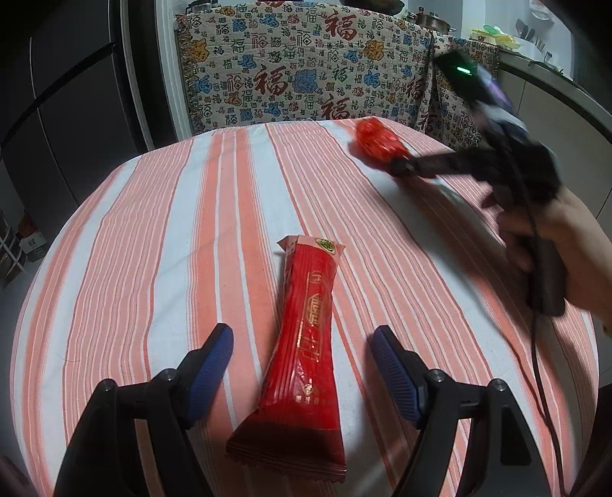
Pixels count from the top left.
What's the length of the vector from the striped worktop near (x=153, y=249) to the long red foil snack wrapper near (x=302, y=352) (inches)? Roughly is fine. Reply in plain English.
5 inches or so.
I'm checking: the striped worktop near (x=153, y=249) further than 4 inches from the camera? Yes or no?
Yes.
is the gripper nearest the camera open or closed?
it's open
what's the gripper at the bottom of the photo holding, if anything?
nothing
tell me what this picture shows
a red foil packet lies on a table with a pink and white striped cloth in front of a black gripper, while a hand on the right holds another black device by a second red item.
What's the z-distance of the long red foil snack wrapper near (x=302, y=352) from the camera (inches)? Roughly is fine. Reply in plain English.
About 3 inches.
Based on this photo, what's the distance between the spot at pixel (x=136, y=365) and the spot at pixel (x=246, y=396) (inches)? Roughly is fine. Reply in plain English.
That's roughly 3 inches.
